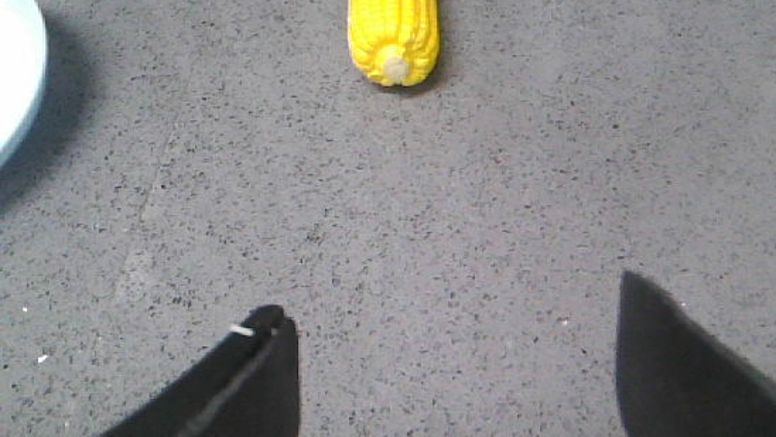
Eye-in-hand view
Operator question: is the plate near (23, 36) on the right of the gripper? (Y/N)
N

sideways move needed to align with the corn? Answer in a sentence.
Seen from the wrist camera, the corn is offset from the fingertips by 0.033 m to the left.

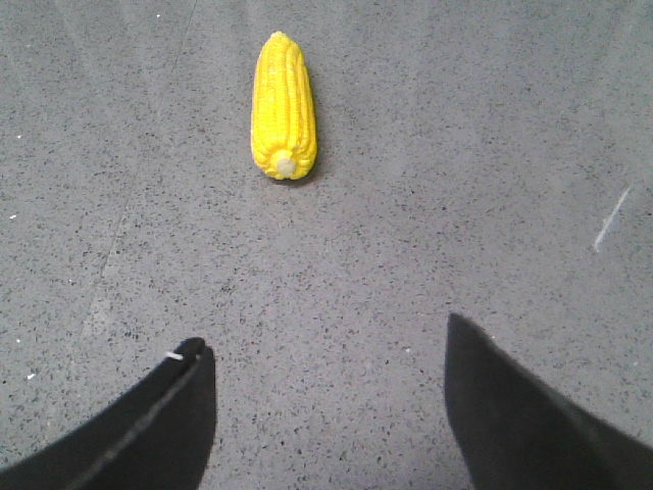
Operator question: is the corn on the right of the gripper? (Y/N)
N

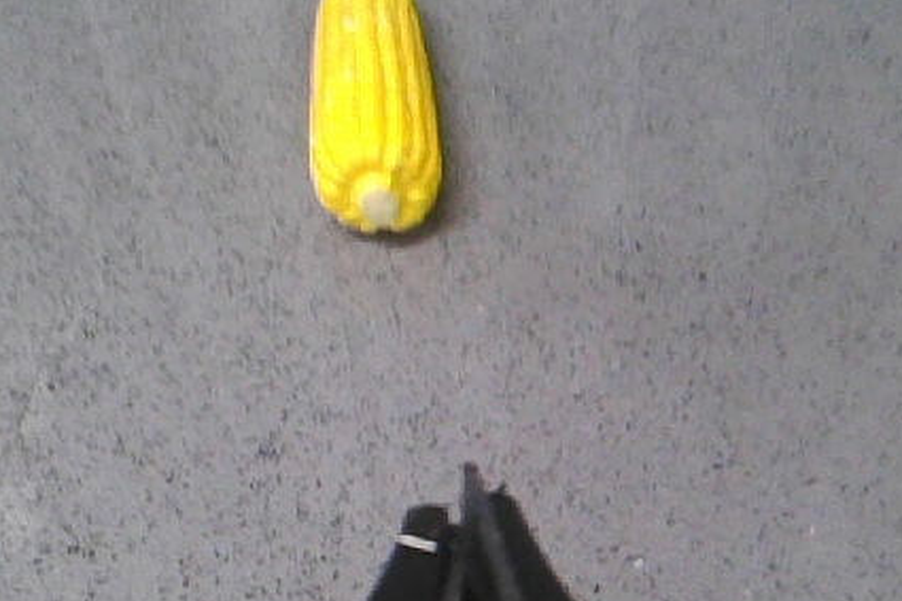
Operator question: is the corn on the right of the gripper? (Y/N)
N

